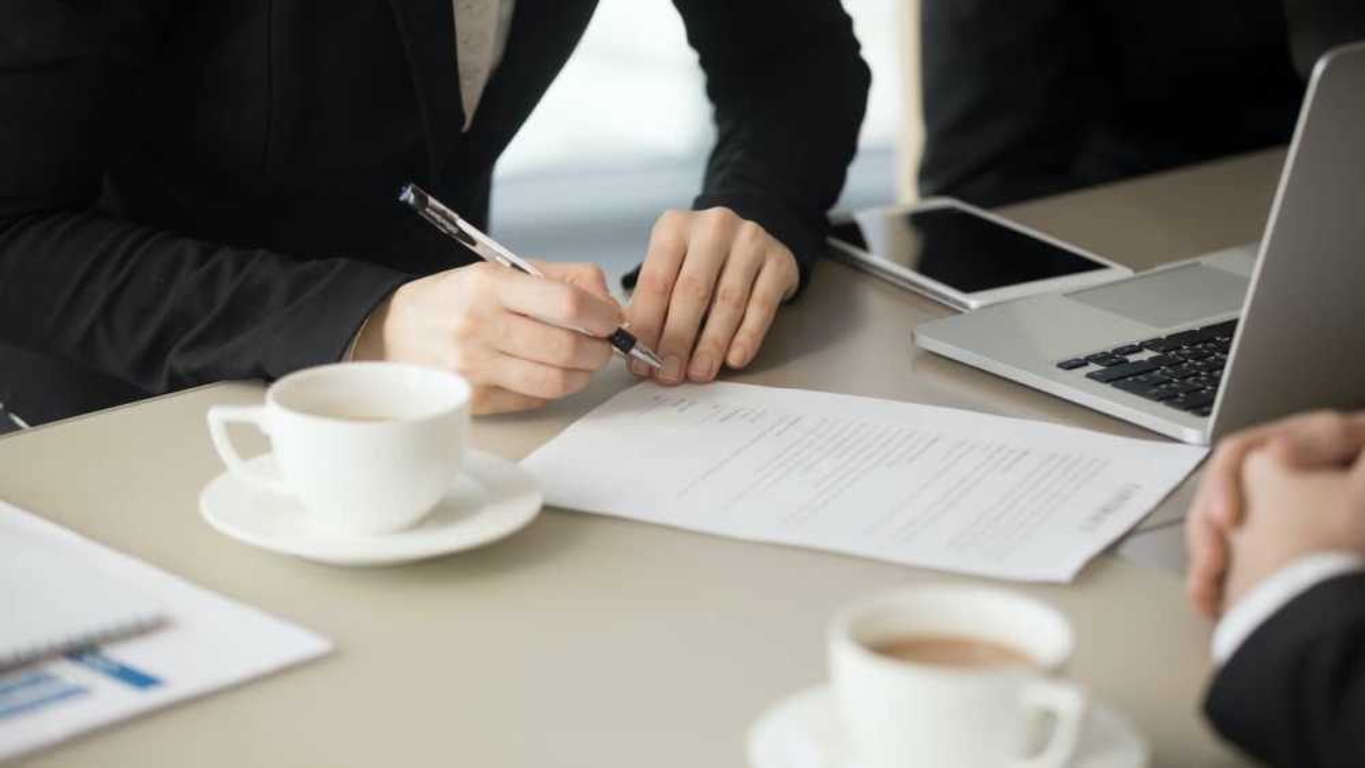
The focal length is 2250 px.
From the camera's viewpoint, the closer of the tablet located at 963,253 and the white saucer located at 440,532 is the white saucer.
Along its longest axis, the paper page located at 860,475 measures 282 mm.
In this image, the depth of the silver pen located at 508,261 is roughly 1122 mm.
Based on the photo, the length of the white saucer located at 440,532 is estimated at 138 mm.
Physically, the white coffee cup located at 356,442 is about 101 mm in length.
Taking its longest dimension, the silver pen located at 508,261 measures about 155 mm.
